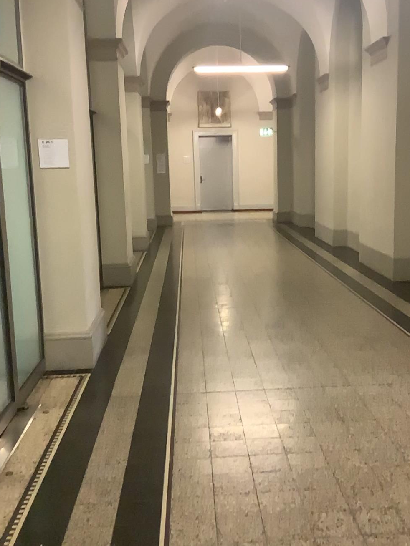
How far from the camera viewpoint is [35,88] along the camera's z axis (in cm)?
491

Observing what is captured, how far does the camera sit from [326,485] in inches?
125

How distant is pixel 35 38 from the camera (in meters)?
4.83

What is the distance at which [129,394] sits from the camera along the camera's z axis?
14.9ft

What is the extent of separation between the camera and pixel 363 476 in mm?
3242

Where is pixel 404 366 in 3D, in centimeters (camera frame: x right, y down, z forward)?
(147, 69, 484)

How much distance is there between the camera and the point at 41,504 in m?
3.11

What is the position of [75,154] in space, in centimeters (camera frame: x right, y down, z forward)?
(-95, -88, 495)

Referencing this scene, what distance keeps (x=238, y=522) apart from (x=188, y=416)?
4.19 ft

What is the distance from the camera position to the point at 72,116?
4904 mm

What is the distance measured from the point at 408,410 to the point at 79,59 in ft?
11.0

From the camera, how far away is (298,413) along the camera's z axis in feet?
13.4

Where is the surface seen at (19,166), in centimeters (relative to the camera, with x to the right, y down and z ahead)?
(-134, -78, 490)

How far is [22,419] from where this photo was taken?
407cm
